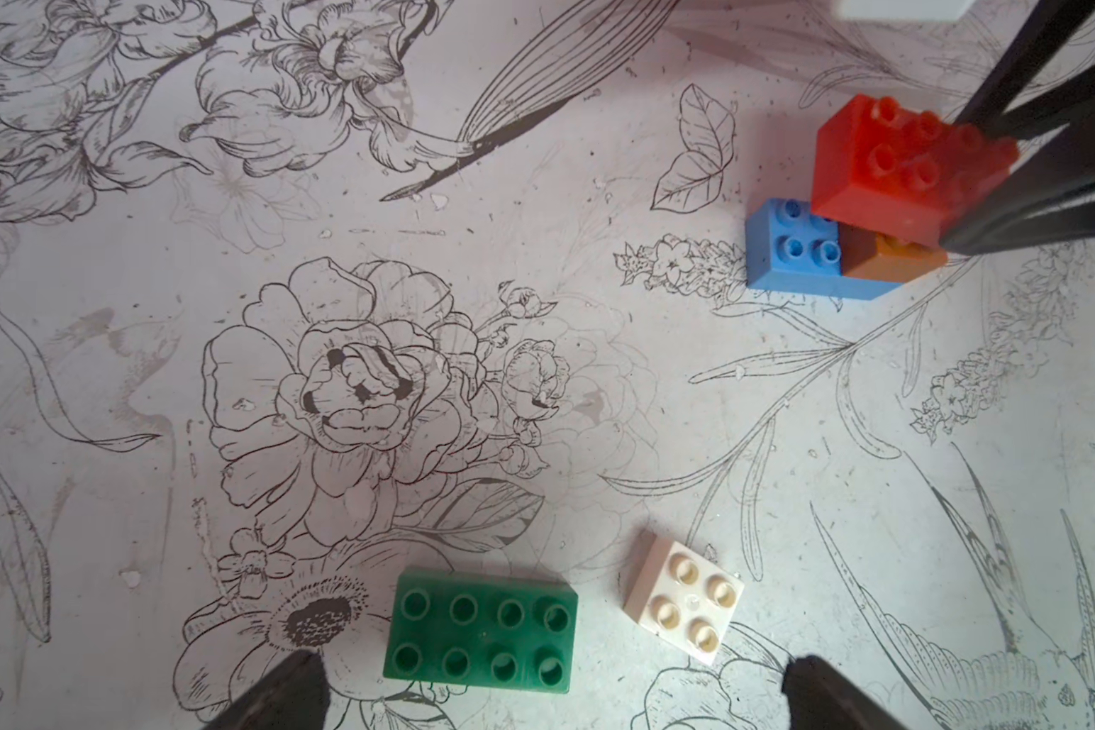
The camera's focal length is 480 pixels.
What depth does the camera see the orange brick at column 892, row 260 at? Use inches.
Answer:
Roughly 7.5 in.
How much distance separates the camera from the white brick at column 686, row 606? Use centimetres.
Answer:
Roughly 17.7 cm.
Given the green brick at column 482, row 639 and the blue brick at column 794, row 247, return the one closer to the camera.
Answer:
The green brick.
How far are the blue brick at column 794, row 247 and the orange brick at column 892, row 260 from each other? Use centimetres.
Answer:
Roughly 3.7 cm.
